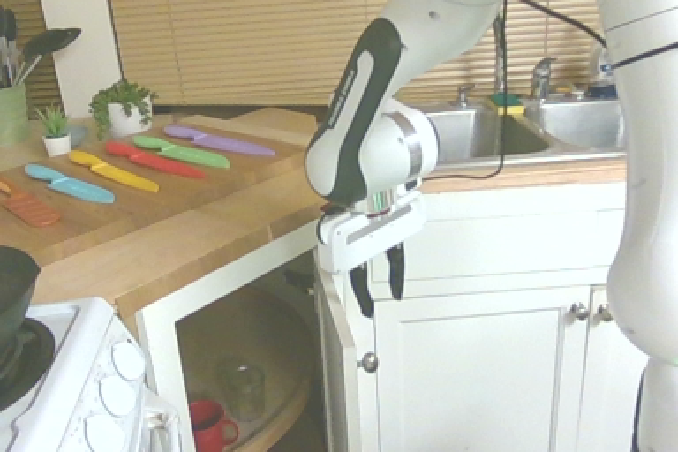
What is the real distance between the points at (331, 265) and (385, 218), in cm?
11.9
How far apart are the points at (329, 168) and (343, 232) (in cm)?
16.2
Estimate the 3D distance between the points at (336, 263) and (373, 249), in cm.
7.4
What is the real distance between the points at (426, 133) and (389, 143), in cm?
5.8
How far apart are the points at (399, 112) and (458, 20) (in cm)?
20.8
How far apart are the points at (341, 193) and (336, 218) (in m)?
0.14
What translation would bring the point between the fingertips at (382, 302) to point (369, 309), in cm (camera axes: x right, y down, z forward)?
-2.2, 0.6, -3.2
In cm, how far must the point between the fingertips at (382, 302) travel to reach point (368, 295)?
5.0
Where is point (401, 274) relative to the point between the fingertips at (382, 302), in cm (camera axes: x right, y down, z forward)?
3.1, -4.4, 0.1
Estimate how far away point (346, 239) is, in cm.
99.8
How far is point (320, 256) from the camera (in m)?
1.00
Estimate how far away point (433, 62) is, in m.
0.75
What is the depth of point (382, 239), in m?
1.04
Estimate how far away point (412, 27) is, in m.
0.73
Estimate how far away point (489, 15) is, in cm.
72.2
